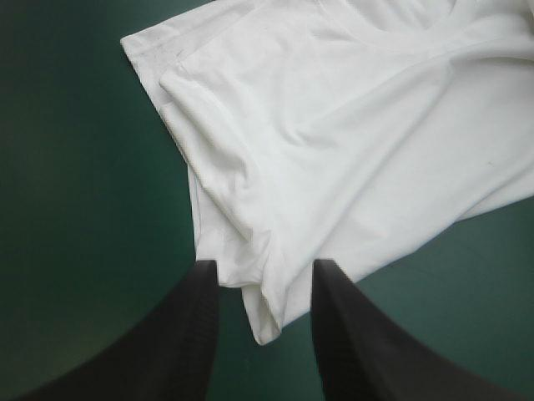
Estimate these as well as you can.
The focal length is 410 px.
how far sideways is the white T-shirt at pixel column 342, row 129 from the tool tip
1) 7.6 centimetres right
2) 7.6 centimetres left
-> 1
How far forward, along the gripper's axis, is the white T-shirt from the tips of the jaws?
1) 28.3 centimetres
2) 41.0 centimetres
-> 1
